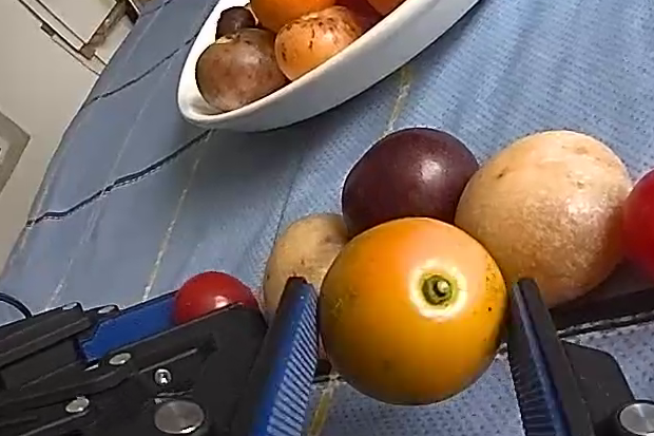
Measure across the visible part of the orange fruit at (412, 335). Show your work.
Physical span ≈ 3.5 cm
Opposite edges: (412, 218), (412, 403)
Span in the image = 403 - 218 = 185 px
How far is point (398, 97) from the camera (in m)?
0.262
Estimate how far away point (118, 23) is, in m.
1.696
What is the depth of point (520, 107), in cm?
21.1
